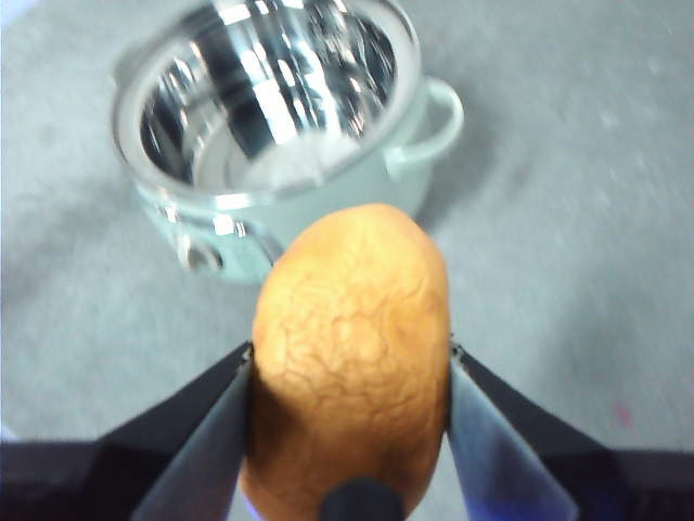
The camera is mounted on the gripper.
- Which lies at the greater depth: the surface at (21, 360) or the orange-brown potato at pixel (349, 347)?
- the surface at (21, 360)
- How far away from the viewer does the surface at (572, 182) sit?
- 16.9 inches
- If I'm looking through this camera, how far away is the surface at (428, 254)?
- 4.5 inches
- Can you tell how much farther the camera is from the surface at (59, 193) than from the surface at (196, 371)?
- 5.4 inches
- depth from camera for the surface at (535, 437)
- 3.4 inches
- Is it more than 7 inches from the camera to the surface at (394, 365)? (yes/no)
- no
